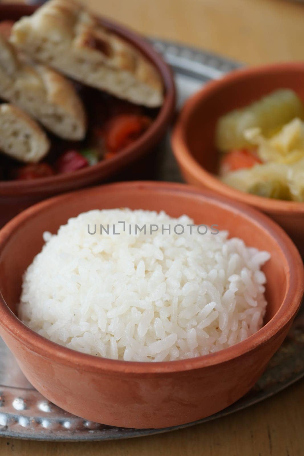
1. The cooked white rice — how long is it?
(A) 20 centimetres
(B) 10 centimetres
(B)
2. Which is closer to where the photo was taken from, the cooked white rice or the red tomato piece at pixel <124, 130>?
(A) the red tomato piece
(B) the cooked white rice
(B)
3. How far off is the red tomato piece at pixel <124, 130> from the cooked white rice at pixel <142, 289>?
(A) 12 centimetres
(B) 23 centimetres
(A)
